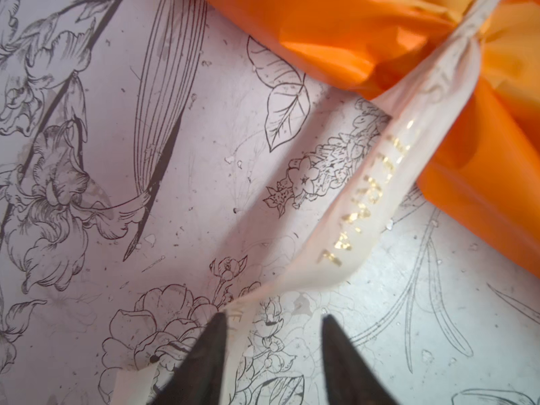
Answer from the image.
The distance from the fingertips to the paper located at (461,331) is 0.115 m.
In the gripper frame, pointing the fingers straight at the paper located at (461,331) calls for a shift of 0.109 m to the right and 0.033 m down.
